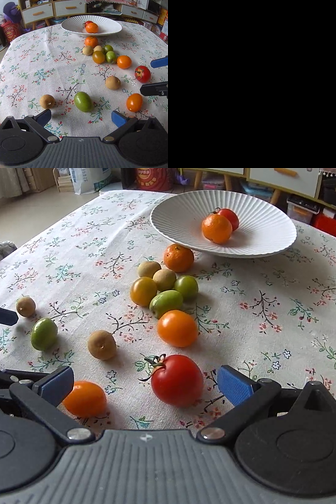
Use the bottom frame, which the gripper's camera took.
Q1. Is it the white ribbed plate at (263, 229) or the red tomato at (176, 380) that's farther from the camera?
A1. The white ribbed plate

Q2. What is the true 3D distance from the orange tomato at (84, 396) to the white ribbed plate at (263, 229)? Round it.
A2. 32 centimetres

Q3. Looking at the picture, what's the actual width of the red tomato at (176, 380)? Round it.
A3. 4 centimetres

